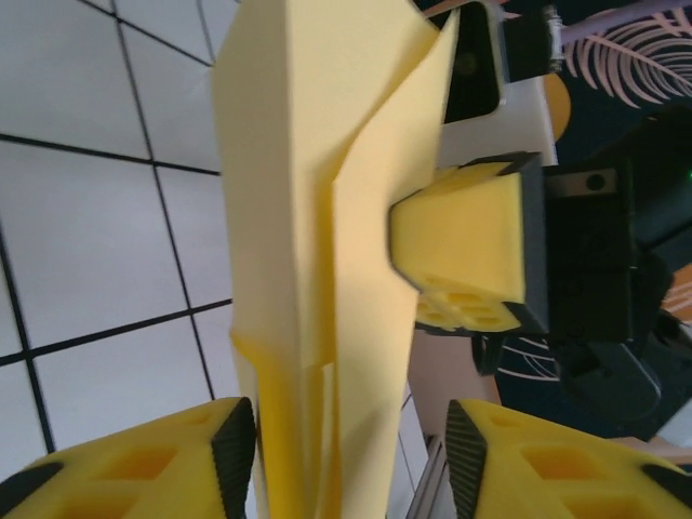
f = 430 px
Query: Of the two, the spot at pixel [654, 100] and the spot at pixel [121, 327], which one is farther back? Answer in a sentence.
Result: Checking the spot at pixel [654, 100] against the spot at pixel [121, 327], the farther from the camera turns out to be the spot at pixel [654, 100].
Query: Quick sanity check: the spot at pixel [457, 135] more than 0.08 m out from the camera? (Y/N)
Result: Y
Query: Which is closer: the spot at pixel [471, 455], the spot at pixel [620, 60]? Answer in a sentence.
Result: Of the spot at pixel [471, 455] and the spot at pixel [620, 60], nearest the camera position is the spot at pixel [471, 455].
